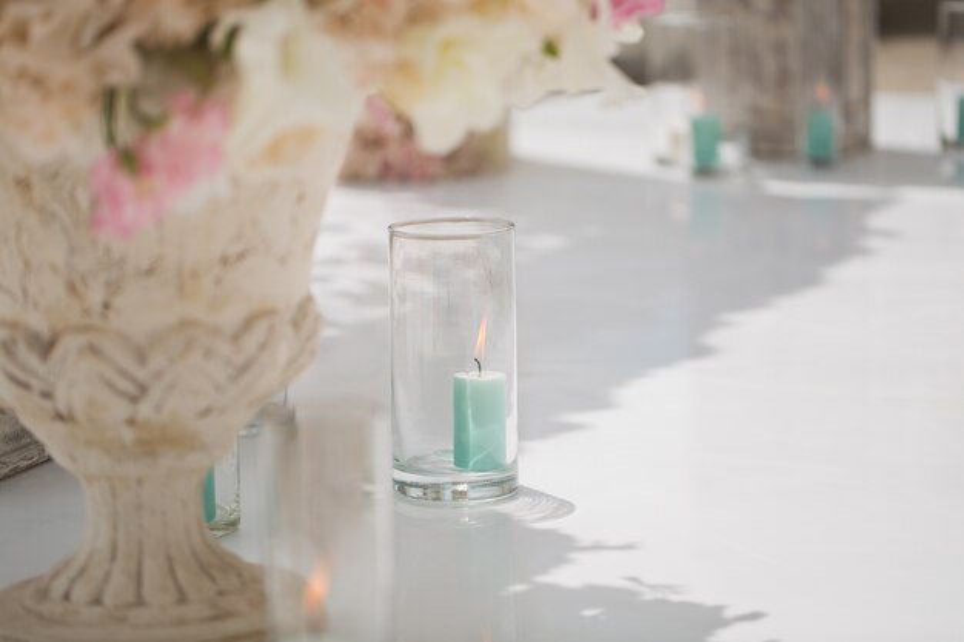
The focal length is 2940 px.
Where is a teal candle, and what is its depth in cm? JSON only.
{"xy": [479, 421], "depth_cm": 178.4}
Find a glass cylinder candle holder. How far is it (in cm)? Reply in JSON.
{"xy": [455, 357], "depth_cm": 179.3}
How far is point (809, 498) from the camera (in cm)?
183.1
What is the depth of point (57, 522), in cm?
179.3
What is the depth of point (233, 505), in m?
1.76
